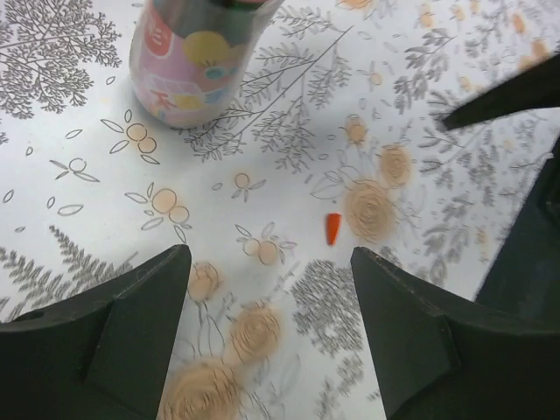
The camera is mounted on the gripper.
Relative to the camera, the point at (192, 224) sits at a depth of 174 mm.
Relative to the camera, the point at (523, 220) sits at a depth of 294 mm.
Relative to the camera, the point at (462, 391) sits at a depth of 66 mm.
